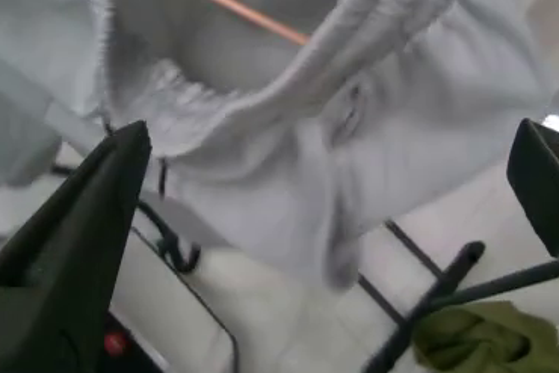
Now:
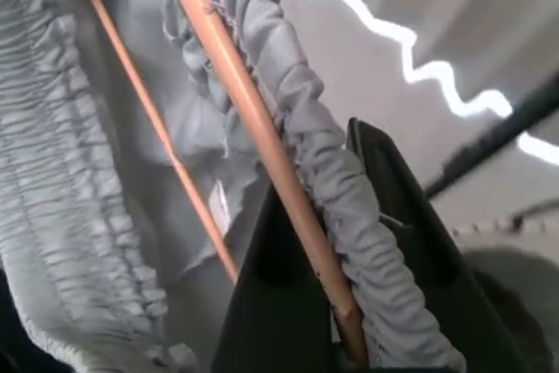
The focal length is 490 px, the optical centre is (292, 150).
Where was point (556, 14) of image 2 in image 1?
out of view
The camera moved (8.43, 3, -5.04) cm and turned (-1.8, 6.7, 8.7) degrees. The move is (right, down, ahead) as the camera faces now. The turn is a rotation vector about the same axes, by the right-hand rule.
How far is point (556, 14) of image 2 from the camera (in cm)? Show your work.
Same point in image 1: out of view, so can't triangulate
Estimated depth ~ 109.9 cm
